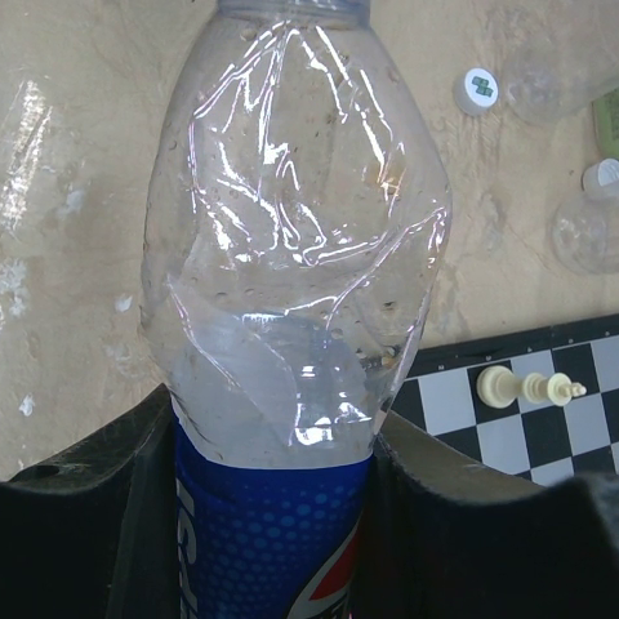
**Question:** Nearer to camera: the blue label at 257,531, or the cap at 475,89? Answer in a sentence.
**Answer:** The nearer one is the blue label.

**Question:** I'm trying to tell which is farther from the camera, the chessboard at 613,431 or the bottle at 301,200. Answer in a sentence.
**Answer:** The chessboard is further.

